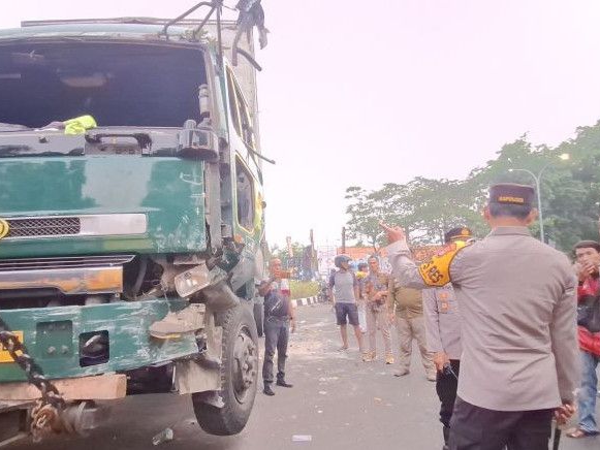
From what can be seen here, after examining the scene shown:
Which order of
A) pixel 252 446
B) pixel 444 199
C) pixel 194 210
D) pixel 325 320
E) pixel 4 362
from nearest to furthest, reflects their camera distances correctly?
1. pixel 4 362
2. pixel 194 210
3. pixel 252 446
4. pixel 325 320
5. pixel 444 199

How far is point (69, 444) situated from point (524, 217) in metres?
3.58

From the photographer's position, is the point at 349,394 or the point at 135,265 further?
the point at 349,394

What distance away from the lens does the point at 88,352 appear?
2.27 metres

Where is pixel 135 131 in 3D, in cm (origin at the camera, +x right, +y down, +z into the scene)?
(-86, -49, 258)

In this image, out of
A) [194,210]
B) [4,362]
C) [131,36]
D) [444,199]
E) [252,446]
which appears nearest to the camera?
[4,362]

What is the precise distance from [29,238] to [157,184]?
669 mm

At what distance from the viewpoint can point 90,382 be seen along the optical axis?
217 cm

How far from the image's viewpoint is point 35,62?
10.2 feet

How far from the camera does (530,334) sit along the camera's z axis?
2128 mm

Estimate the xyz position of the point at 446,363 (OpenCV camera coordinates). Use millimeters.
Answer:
(1007, 957, 3479)

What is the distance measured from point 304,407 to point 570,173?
33.0 metres

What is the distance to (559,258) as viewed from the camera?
2207mm

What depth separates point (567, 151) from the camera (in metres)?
35.8

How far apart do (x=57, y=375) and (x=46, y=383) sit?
15 cm

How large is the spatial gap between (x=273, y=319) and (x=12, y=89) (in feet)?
12.9

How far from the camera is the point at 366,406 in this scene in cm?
504

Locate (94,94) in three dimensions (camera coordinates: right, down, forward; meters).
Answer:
(-1.44, -0.91, 3.42)

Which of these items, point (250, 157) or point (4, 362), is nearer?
point (4, 362)

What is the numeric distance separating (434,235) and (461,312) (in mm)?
38506

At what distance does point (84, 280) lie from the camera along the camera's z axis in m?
2.34

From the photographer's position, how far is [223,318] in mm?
3188

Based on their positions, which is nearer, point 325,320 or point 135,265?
point 135,265
